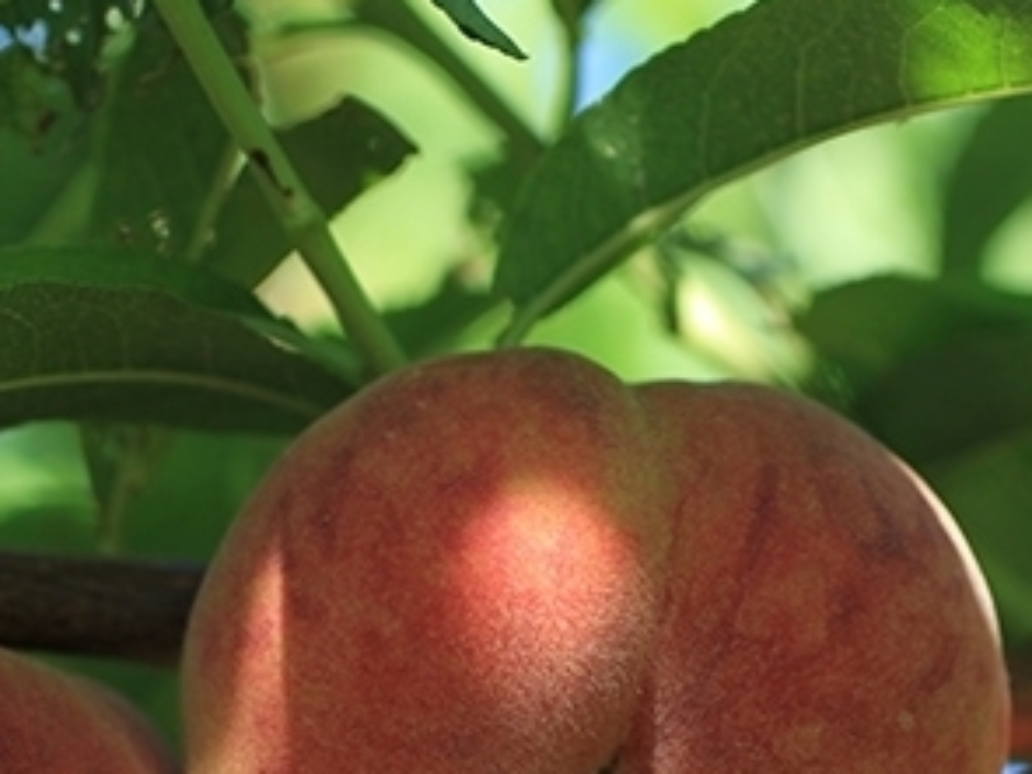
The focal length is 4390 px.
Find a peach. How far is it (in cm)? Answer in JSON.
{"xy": [592, 737], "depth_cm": 35.8}
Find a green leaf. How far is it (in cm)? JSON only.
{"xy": [939, 61], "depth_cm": 37.9}
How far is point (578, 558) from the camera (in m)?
0.359
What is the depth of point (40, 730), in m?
0.372
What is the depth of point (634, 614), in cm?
36.1
